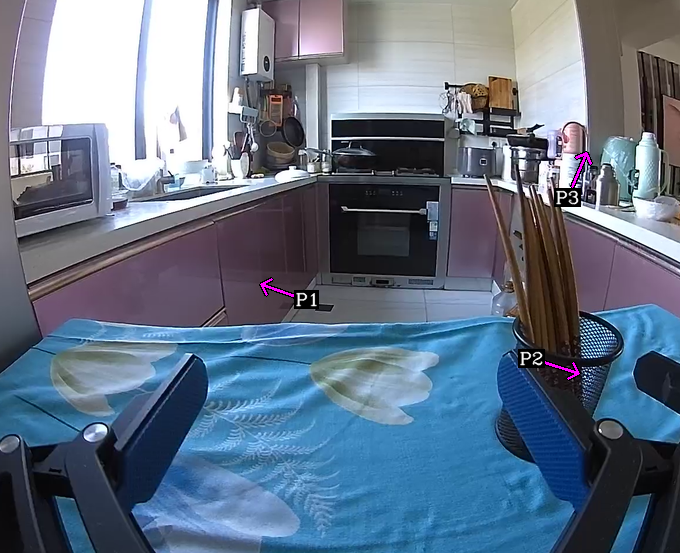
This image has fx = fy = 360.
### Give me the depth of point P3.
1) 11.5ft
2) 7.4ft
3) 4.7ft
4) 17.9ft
3

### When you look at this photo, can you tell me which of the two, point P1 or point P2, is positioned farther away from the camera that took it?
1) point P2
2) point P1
2

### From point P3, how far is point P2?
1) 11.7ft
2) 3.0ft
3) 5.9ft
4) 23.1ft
3

